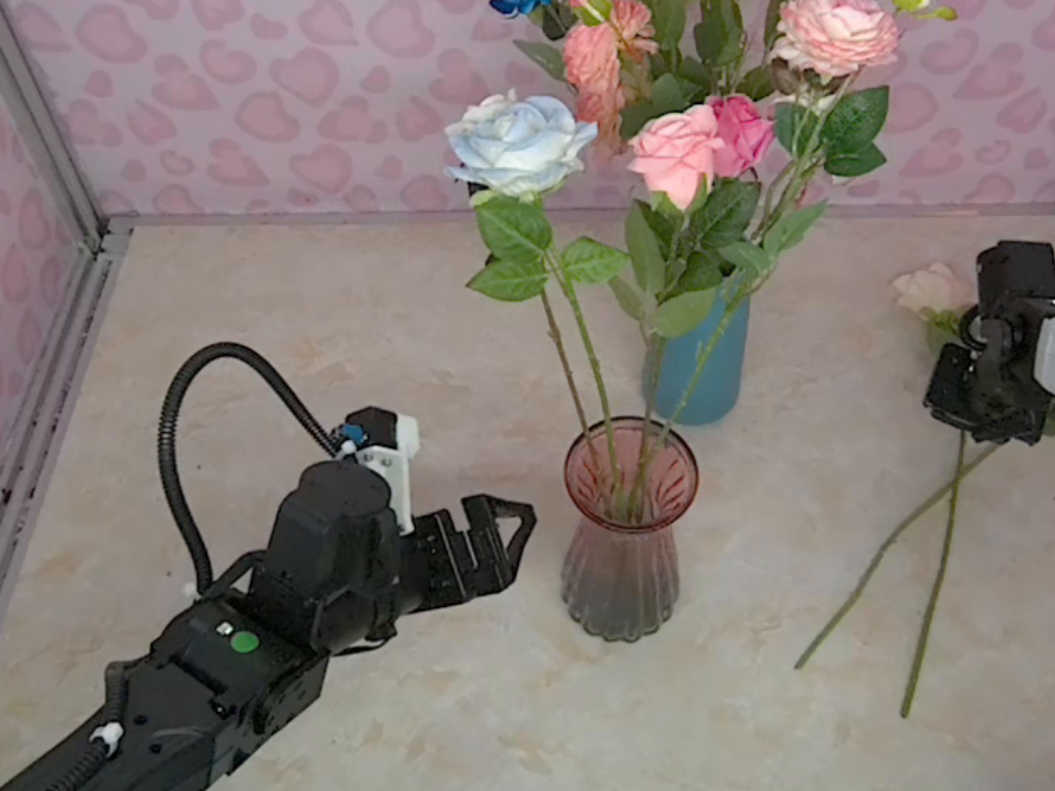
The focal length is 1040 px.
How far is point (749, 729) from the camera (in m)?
0.858
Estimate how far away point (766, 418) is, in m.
1.052
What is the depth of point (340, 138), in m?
1.185
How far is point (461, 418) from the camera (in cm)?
105.8
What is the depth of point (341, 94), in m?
1.137
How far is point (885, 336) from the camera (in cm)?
112.9
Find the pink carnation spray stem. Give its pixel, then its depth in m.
(597, 52), 0.763 m
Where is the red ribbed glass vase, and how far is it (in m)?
(628, 479), 0.822 m
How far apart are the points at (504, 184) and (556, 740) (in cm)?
48.4
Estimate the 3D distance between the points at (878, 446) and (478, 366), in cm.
41.4
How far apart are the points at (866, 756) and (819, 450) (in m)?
0.290
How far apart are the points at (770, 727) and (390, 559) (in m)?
0.377
